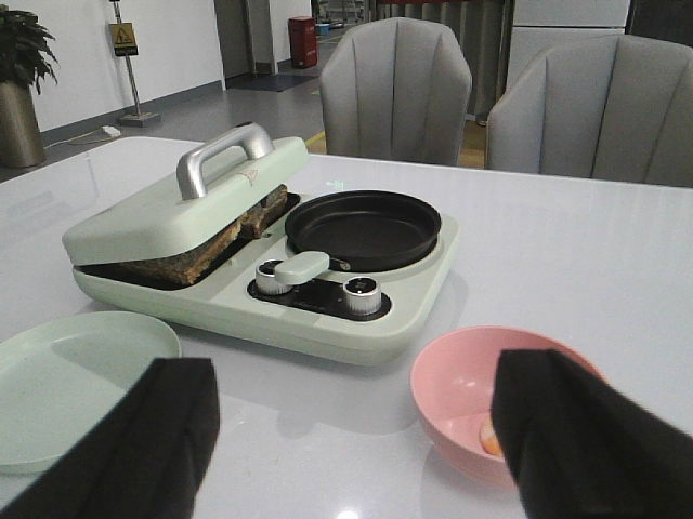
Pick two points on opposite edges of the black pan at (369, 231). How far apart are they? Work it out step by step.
Actual size ≈ 15.5 cm
Opposite edges: (286, 231), (437, 231)
Apparent size = 437 − 286 = 151 px
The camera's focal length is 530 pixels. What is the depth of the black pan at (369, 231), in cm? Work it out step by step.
Distance = focal length × actual size ÷ apparent size = 530 × 15.5 ÷ 151 = 54.4 cm
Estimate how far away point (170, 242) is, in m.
0.453
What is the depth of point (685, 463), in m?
0.066
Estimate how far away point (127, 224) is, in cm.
48.2
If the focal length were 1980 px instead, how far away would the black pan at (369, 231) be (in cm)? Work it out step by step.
Distance = focal length × actual size ÷ apparent size = 1980 × 15.5 ÷ 151 = 203.2 cm
